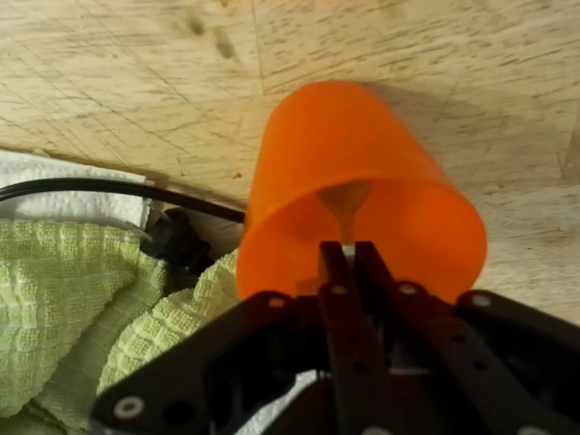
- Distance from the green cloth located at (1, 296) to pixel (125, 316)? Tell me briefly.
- About 54 mm, straight-line.
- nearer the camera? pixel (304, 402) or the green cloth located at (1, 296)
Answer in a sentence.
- Pixel (304, 402) is the nearer one.
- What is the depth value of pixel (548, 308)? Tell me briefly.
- Estimated at 270 mm.
